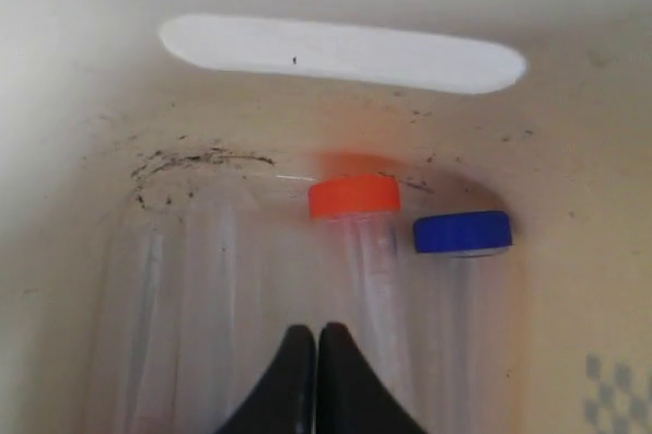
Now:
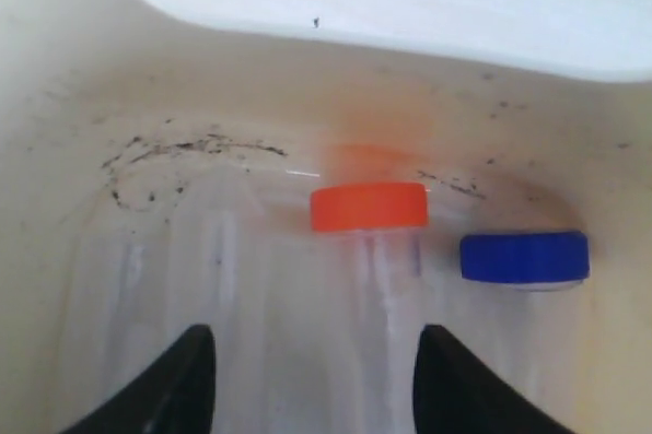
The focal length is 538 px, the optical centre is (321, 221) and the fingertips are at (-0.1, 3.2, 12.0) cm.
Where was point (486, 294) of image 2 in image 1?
[435, 263]
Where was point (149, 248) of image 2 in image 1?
[167, 242]
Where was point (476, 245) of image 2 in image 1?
[426, 225]
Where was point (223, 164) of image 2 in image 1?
[225, 172]
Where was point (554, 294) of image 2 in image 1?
[487, 258]
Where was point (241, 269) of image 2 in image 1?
[241, 256]
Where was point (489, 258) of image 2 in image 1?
[436, 234]
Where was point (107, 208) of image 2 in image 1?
[134, 209]
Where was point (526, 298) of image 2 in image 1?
[467, 264]
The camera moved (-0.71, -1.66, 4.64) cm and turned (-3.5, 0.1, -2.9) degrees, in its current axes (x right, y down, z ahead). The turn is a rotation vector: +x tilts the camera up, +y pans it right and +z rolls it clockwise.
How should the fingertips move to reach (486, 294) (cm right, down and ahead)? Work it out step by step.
Same point in image 1: (435, 263)
Lens distortion: small
Without the rotation = (435, 263) rotated by (3.5, -0.1, 2.9) degrees = (432, 236)
Disparity in y = 236 - 294 = -58 px
Pixels from centre = 236 - 221 = 15 px
Depth = (focal length × move down - pixels from centre × move ahead) / disparity = (538 × (-1.66) - 15 × 4.64) / (-58) = (-893.08 - 69.6) / (-58) = -962.68 / (-58) = 16.6 cm
Right of the camera = (x - centre x) × depth / focal length = (486 - 321) × 16.6 / 538 = 5.1 cm
Down from the camera = (y - centre y) × depth / focal length = (294 - 221) × 16.6 / 538 = 2.3 cm
Offset = (right, down, depth) - fingertips = (5.1, 2.3, 16.6) - (-0.1, 3.2, 12.0) = (5.2, -0.9, 4.6) cm
Is that point where the fingertips would close? no
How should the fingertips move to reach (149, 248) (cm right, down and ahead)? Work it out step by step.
Same point in image 1: (167, 242)
Lens distortion: small
Without the rotation = (167, 242) rotated by (3.5, -0.1, 2.9) degrees = (166, 201)
Disparity in y = 201 - 248 = -47 px
Pixels from centre = 201 - 221 = -20 px
Depth = (focal length × move down - pixels from centre × move ahead) / disparity = (538 × (-1.66) - (-20) × 4.64) / (-47) = (-893.08 - (-92.8)) / (-47) = -800.28 / (-47) = 17.0 cm
Right of the camera = (x - centre x) × depth / focal length = (149 - 321) × 17.0 / 538 = -5.4 cm
Down from the camera = (y - centre y) × depth / focal length = (248 - 221) × 17.0 / 538 = 0.9 cm
Offset = (right, down, depth) - fingertips = (-5.4, 0.9, 17.0) - (-0.1, 3.2, 12.0) = (-5.3, -2.3, 5.0) cm
Is that point where the fingertips would close? no
